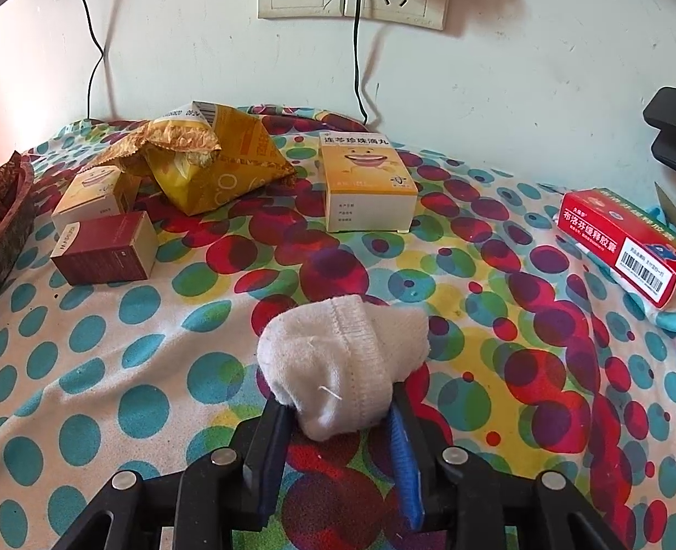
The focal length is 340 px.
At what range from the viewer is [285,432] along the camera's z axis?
92mm

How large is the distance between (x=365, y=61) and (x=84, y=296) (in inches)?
11.36

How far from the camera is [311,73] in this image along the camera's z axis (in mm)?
285

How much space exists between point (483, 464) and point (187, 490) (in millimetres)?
71

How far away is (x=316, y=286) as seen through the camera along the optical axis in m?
0.168

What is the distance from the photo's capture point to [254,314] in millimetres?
152

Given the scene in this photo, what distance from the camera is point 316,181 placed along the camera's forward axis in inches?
9.44

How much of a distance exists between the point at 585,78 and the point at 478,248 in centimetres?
20.3

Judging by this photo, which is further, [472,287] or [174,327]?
[472,287]

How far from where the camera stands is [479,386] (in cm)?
13.3

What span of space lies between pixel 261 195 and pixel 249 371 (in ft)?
0.433

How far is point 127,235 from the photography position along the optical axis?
0.152m

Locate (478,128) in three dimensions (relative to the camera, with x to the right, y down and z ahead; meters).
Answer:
(0.128, -0.138, 0.272)

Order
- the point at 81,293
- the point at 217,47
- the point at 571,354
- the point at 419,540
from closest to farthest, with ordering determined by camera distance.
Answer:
the point at 419,540, the point at 571,354, the point at 81,293, the point at 217,47

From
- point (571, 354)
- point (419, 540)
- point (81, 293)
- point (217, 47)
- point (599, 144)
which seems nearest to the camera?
point (419, 540)

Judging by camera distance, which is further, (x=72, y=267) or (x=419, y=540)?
(x=72, y=267)

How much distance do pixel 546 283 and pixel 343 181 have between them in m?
0.136

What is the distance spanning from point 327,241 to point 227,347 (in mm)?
85

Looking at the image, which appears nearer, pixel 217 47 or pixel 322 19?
pixel 322 19

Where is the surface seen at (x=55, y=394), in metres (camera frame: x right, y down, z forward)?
(-0.136, 0.053, 0.111)

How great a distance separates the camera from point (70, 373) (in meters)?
0.122

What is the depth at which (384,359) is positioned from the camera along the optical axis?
108mm

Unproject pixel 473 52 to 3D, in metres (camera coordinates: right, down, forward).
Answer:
(0.113, -0.193, 0.225)
